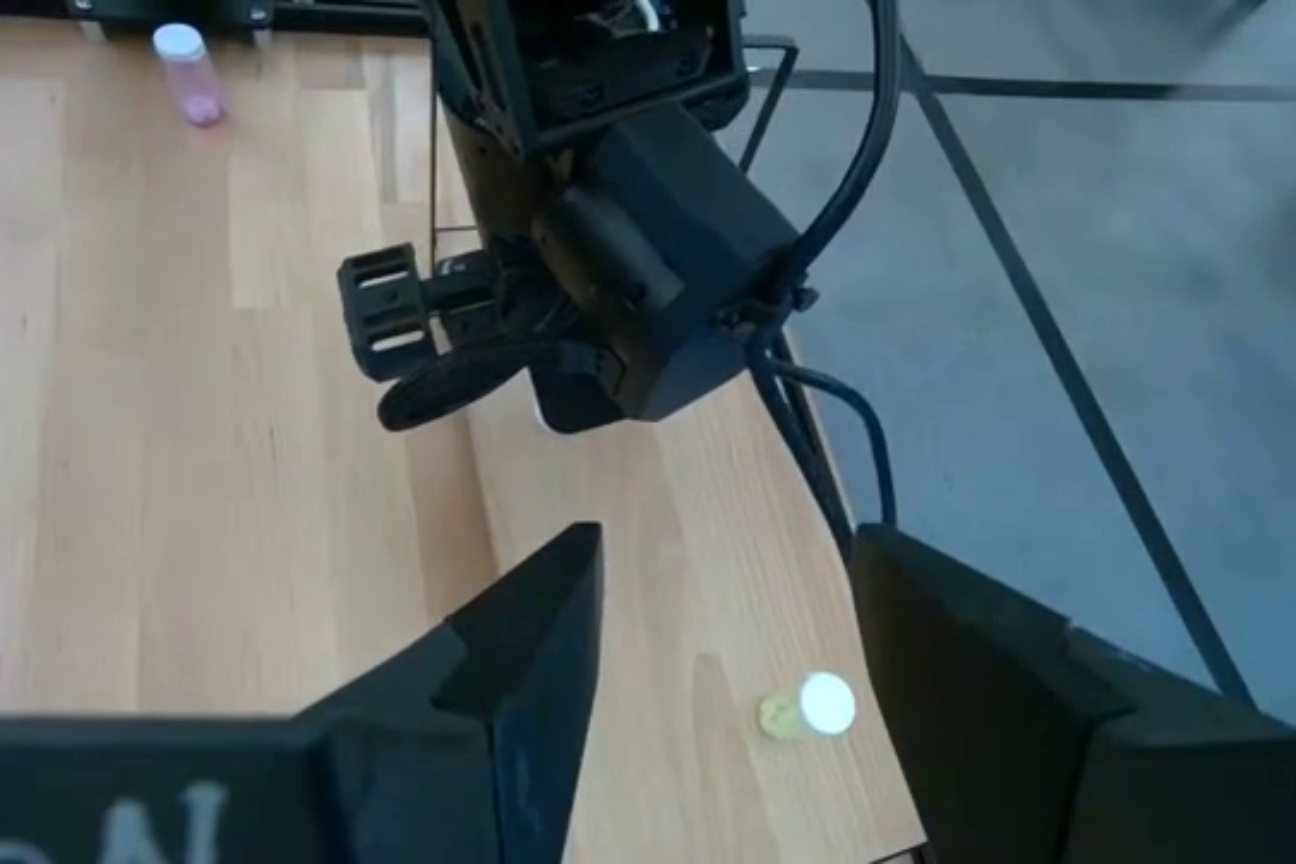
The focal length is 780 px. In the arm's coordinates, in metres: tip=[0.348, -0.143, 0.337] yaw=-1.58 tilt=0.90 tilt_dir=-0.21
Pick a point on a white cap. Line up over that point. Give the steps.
White cap: pixel (829, 706)
Where the gripper would land: (504, 776)
Offset right in the image ≈ 0.133 m
Offset up in the image ≈ 0.022 m
Image right, in the arm's axes = (cos(yaw), sin(yaw)) = (cos(-1.58), sin(-1.58)) = (-0.009, -1.000)
Image up, in the arm's axes = (-sin(yaw), cos(yaw)) = (1.000, -0.009)
Move = offset right · image right + offset up · image up = 0.133 · (-0.009, -1.000) + 0.022 · (1.000, -0.009) = (0.021, -0.133) m
Target = tip + move = (0.348, -0.143) + (0.021, -0.133) = (0.369, -0.276) m
Length of the move = √(0.021² + (-0.133)²) = 0.135 m
Lined up before the move (within 0.02 m)? 0.135 ≥ 0.02, so no
